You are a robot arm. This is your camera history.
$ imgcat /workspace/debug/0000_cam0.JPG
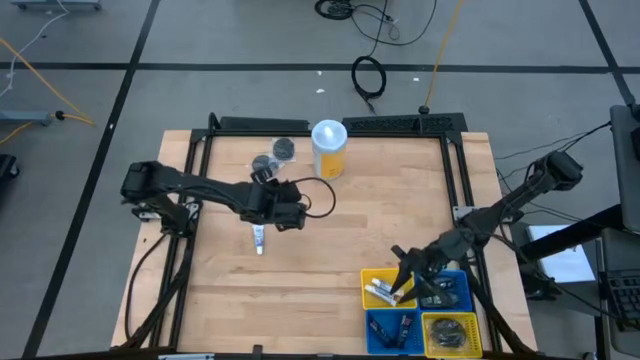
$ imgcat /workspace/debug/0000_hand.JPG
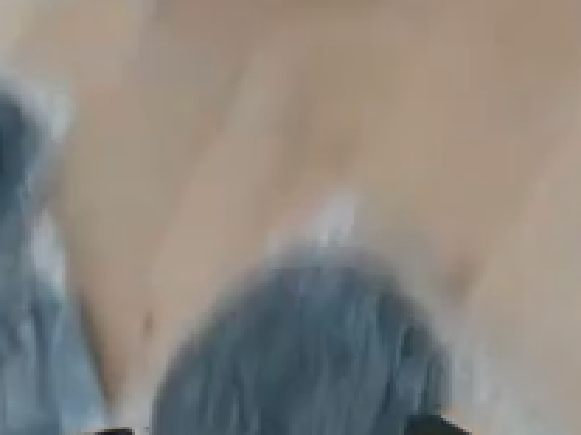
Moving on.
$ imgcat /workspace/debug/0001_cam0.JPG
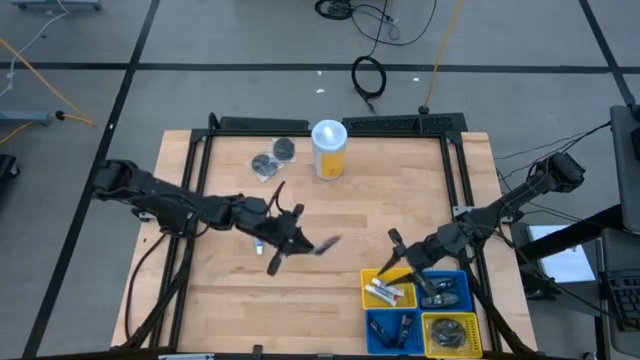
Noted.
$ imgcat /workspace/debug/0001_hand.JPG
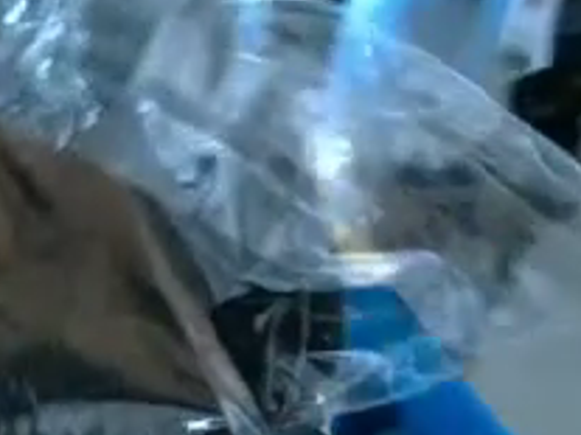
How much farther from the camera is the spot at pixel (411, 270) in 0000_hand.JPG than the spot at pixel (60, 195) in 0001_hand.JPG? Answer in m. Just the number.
0.142
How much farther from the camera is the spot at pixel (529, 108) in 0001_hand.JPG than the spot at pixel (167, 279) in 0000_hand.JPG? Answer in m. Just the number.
0.457
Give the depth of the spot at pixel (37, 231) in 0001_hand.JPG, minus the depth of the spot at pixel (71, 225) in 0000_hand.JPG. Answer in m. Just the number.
-0.194
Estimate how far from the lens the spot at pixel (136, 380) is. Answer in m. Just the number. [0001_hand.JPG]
0.105
